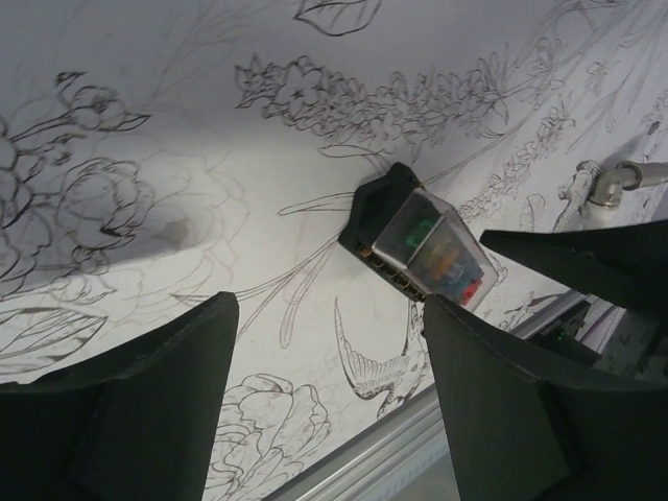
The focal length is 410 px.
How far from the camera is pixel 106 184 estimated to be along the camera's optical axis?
133mm

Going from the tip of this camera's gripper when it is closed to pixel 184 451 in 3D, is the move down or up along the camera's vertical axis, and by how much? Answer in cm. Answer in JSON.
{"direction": "down", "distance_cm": 3.1}

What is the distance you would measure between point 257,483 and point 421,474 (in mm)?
265

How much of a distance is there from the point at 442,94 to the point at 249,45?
4.25 inches

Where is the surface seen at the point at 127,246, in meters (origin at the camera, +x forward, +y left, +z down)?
(0.147, 0.075, -0.002)

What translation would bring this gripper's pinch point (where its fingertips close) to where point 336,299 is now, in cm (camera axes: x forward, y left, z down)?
(8.3, -0.7, 0.9)

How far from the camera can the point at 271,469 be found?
278mm

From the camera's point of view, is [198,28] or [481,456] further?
[198,28]

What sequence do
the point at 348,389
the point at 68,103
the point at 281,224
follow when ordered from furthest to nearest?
the point at 348,389 → the point at 281,224 → the point at 68,103

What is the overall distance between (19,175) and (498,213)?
11.09 inches

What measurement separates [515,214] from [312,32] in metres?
0.231

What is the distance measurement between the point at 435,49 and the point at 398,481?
0.421 m

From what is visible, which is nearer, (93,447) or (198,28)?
(93,447)

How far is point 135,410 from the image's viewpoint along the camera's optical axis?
0.246ft

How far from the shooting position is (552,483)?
69 mm

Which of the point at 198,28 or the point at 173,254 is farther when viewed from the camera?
the point at 173,254

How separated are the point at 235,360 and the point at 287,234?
0.235ft

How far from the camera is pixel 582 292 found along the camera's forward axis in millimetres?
211

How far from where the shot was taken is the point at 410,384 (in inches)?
13.81

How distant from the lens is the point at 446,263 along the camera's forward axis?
0.212 meters

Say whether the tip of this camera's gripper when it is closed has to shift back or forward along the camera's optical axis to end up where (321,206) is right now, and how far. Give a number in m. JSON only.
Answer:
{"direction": "forward", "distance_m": 0.044}

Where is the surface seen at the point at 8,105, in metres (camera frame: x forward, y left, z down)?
(0.109, 0.088, -0.039)

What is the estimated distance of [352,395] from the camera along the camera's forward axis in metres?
0.296

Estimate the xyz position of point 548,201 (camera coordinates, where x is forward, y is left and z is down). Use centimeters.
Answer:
(34.6, -18.2, -4.3)

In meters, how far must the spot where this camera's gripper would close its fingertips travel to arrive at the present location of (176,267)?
0.059

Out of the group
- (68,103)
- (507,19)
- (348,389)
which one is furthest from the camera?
(348,389)

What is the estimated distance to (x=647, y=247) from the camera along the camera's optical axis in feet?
0.511
